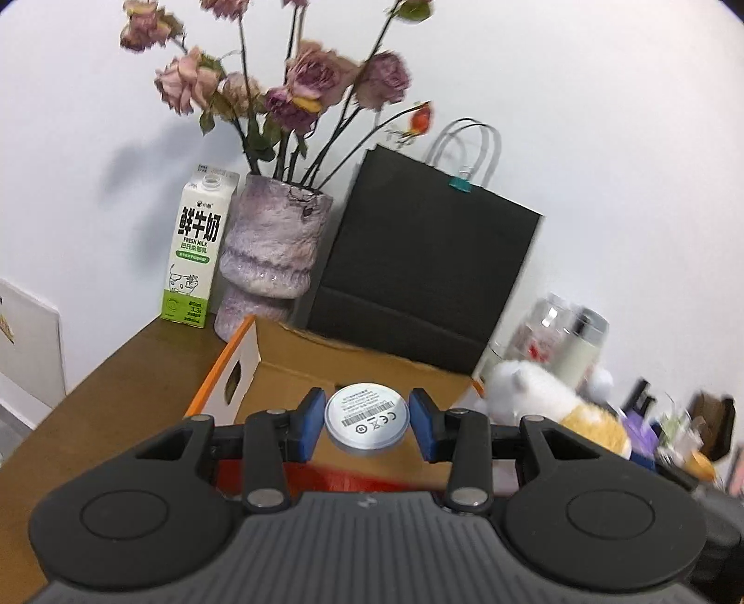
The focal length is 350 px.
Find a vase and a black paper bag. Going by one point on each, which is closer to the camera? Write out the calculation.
Vase: pixel (277, 221), depth ≈ 41.0 cm
Black paper bag: pixel (424, 260), depth ≈ 45.8 cm
Comparison: 41.0 < 45.8
Closer: vase
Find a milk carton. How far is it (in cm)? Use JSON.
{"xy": [205, 200], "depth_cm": 42.1}
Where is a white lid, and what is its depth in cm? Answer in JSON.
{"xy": [365, 416], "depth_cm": 13.4}
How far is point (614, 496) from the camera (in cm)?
4.9
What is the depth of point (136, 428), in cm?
26.8
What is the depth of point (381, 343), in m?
0.486
